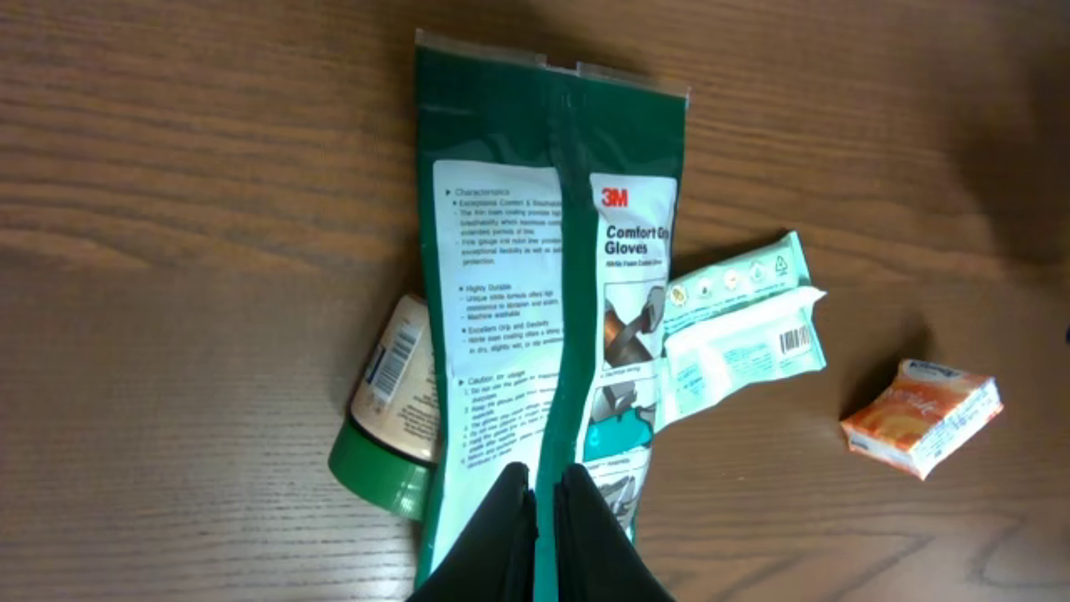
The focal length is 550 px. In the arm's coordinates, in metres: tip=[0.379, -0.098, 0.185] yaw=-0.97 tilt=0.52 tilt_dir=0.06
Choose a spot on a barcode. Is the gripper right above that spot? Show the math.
Barcode: at (392, 368)
Spot straight below the gripper: (452, 388)
Offset right in the image ≈ -0.021 m
Offset up in the image ≈ 0.003 m
Image right, in the arm's axes = (cos(yaw), sin(yaw)) = (cos(-0.97), sin(-0.97)) = (0.565, -0.825)
Image up, in the arm's axes = (-sin(yaw), cos(yaw)) = (0.825, 0.565)
Move = offset right × image right + offset up × image up = -0.021 × (0.565, -0.825) + 0.003 × (0.825, 0.565) = (-0.009, 0.019) m
Target = tip + move = (0.379, -0.098) + (-0.009, 0.019) = (0.370, -0.079) m
Length of the move = √((-0.009)² + 0.019²) = 0.021 m
Lined up (within 0.02 m)? 0.021 ≥ 0.02, so no
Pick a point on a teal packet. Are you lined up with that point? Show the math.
Teal packet: at (741, 333)
Spot straight below the gripper: (452, 388)
Offset right in the image ≈ 0.169 m
Offset up in the image ≈ 0.014 m
Image right, in the arm's axes = (cos(yaw), sin(yaw)) = (cos(-0.97), sin(-0.97)) = (0.565, -0.825)
Image up, in the arm's axes = (-sin(yaw), cos(yaw)) = (0.825, 0.565)
Move = offset right × image right + offset up × image up = 0.169 × (0.565, -0.825) + 0.014 × (0.825, 0.565) = (0.107, -0.132) m
Target = tip + move = (0.379, -0.098) + (0.107, -0.132) = (0.486, -0.230) m
Length of the move = √(0.107² + (-0.132)²) = 0.170 m
Lined up (within 0.02 m)? 0.170 ≥ 0.02, so no
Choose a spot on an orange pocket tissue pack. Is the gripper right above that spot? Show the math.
Orange pocket tissue pack: at (938, 403)
Spot straight below the gripper: (452, 388)
Offset right in the image ≈ 0.289 m
Offset up in the image ≈ -0.027 m
Image right, in the arm's axes = (cos(yaw), sin(yaw)) = (cos(-0.97), sin(-0.97)) = (0.565, -0.825)
Image up, in the arm's axes = (-sin(yaw), cos(yaw)) = (0.825, 0.565)
Move = offset right × image right + offset up × image up = 0.289 × (0.565, -0.825) + (-0.027) × (0.825, 0.565) = (0.141, -0.254) m
Target = tip + move = (0.379, -0.098) + (0.141, -0.254) = (0.520, -0.352) m
Length of the move = √(0.141² + (-0.254)²) = 0.291 m
Lined up (within 0.02 m)? 0.291 ≥ 0.02, so no
